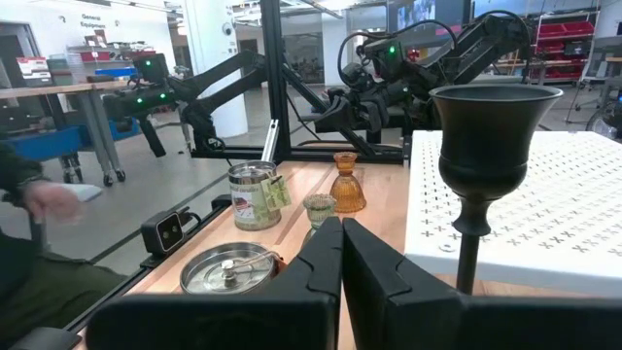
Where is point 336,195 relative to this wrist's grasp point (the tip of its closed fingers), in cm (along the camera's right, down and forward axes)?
(3.3, 1.3, 42.8)

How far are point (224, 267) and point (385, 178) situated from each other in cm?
47.2

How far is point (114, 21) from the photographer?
3.959 m

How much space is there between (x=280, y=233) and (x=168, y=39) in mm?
4776

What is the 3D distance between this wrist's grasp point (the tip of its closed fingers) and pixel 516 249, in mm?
127

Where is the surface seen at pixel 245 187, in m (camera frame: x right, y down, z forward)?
(-0.096, 0.014, 0.467)

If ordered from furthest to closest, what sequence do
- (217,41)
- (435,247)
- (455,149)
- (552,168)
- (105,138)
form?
(217,41) > (105,138) > (552,168) > (435,247) > (455,149)

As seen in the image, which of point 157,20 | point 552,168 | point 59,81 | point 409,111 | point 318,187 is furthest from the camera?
point 157,20

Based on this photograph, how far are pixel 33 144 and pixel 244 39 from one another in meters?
2.579

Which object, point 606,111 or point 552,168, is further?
point 606,111

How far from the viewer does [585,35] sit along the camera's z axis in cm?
395.9

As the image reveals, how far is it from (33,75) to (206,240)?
321.1 cm

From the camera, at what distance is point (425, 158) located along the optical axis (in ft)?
1.108

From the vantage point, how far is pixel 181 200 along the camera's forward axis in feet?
9.064

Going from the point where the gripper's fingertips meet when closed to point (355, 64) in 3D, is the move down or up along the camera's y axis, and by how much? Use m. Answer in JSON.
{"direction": "up", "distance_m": 0.236}

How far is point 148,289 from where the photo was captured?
0.373 metres

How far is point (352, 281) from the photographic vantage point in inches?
3.35

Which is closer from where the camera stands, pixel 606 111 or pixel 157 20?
pixel 606 111

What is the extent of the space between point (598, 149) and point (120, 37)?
4929mm

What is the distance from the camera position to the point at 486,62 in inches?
26.85

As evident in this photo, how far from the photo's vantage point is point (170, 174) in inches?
133.34

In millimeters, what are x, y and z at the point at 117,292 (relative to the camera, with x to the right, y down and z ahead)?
(-230, 137, 374)

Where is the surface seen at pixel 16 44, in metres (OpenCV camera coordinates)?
(-3.172, -1.432, 3.392)

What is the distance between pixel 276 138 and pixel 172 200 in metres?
2.313

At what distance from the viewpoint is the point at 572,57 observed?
406.6cm

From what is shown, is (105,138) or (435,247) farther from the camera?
(105,138)

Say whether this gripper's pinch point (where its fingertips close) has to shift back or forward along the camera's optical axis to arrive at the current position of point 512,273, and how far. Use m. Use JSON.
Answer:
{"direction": "forward", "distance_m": 0.056}
